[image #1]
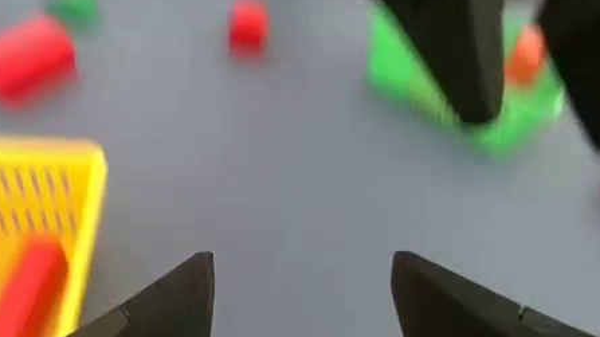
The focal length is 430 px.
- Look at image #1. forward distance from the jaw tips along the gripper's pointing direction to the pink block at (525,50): 261 mm.
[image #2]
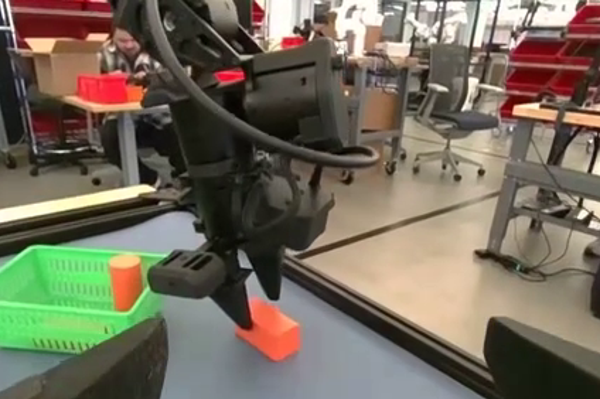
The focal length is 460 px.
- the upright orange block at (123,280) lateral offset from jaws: Left by 162 mm.
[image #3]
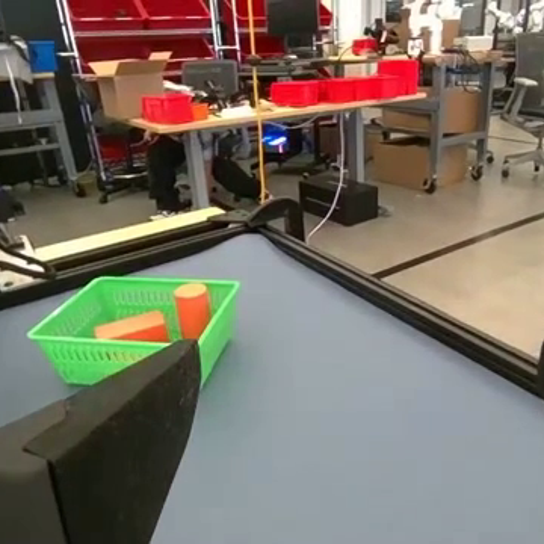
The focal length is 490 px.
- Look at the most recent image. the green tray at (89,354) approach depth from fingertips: 246 mm.
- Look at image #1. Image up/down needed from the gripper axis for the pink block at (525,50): Up.
